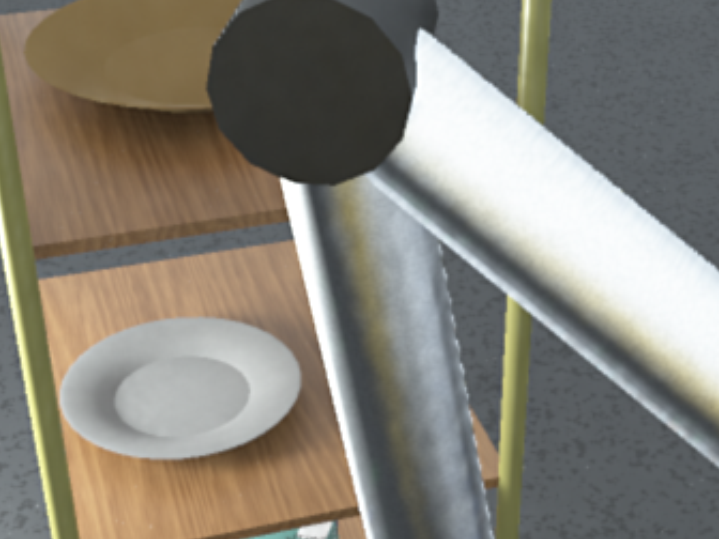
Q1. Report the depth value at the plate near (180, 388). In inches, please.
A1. In this image, the depth of the plate near (180, 388) is roughly 41.8 inches.

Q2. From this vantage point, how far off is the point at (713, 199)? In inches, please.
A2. In this image, the depth of the point at (713, 199) is roughly 71.4 inches.

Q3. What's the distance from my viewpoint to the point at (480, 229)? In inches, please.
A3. In this image, the depth of the point at (480, 229) is roughly 14.6 inches.

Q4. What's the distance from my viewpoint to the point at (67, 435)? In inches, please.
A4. By my estimate, the point at (67, 435) is 40.3 inches from the camera.

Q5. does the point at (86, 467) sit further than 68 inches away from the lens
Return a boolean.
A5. false

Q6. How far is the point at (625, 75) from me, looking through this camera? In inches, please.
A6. The scene depth at the point at (625, 75) is 84.6 inches.

